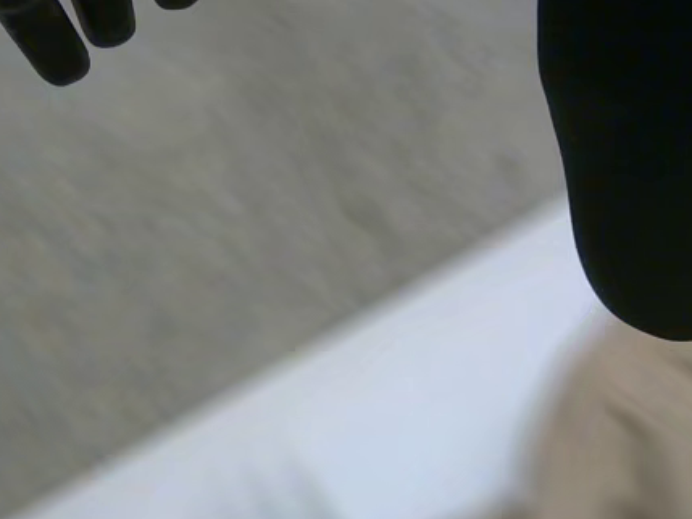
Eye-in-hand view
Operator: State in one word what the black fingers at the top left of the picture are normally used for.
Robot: gripping
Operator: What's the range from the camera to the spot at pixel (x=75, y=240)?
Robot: Approximately 22.5 inches
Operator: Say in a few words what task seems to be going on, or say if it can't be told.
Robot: unclear, view too blurry
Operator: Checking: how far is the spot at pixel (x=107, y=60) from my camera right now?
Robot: Approximately 21.6 inches
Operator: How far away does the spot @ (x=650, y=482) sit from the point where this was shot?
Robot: Approximately 14.9 inches
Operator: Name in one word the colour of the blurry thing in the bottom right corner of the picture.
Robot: beige
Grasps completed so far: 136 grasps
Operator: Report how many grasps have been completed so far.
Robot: 136 grasps
